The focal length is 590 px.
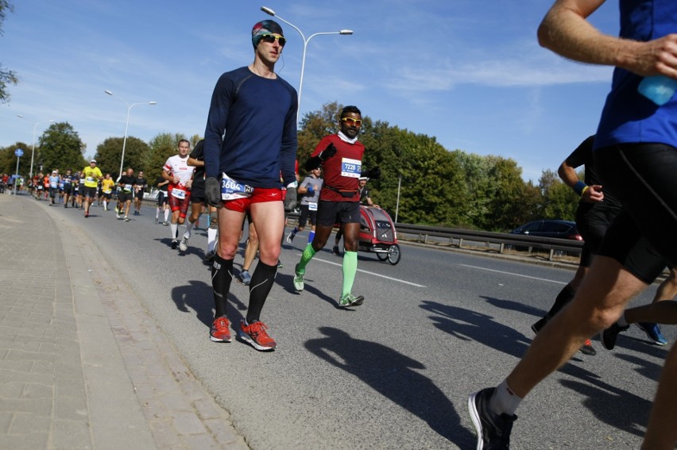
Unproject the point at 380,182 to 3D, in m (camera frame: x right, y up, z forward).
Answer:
(5.57, 5.73, 79.44)

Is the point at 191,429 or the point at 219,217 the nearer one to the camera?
the point at 191,429

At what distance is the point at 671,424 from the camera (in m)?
1.95

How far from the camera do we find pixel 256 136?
4.24 metres

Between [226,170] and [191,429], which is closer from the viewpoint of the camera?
[191,429]

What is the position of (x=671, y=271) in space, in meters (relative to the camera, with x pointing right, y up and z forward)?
(2.84, -0.40, 5.09)

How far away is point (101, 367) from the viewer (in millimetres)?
3357

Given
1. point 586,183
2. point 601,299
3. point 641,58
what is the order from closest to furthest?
point 641,58, point 601,299, point 586,183

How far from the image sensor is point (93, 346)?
3.75 metres

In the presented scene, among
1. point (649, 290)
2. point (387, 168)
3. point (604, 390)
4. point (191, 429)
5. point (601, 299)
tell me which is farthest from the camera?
point (387, 168)

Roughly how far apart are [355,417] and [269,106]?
7.52ft

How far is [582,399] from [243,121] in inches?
112

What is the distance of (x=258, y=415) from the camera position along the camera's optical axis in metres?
2.97

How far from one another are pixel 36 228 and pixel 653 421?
1262 centimetres

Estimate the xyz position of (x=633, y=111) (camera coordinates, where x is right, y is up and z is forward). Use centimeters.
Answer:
(95, 37, 191)

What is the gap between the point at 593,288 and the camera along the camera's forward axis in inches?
81.6

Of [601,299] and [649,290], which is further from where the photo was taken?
[649,290]

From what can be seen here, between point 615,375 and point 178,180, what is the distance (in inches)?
357

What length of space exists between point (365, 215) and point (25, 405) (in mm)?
11340

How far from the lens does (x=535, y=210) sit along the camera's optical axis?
256 feet

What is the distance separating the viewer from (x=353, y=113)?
633 cm

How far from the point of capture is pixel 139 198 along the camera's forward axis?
27.5 m

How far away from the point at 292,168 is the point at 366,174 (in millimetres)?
3017
